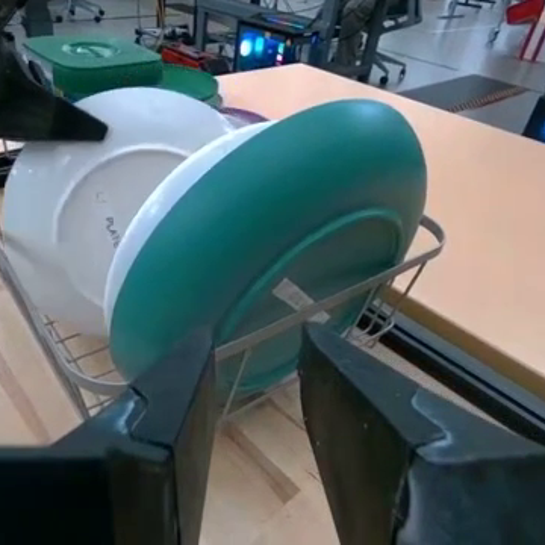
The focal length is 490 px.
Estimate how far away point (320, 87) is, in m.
1.198
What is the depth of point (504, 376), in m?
0.498
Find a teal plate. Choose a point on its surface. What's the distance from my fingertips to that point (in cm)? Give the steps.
Where the fingertips would meet: pixel (257, 354), depth ≈ 10.9 cm
Teal plate: pixel (292, 221), depth ≈ 24.8 cm
Forward = object depth - fingertip depth = 24.8 - 10.9 = 13.9 cm
Right of the fingertips ≈ 3.1 cm
Down from the fingertips ≈ -4.3 cm
Straight-line distance = sqrt(forward^2 + right^2 + down^2) = sqrt(13.9^2 + 3.1^2 + (-4.3)^2) = 14.9 cm
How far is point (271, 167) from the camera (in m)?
0.236
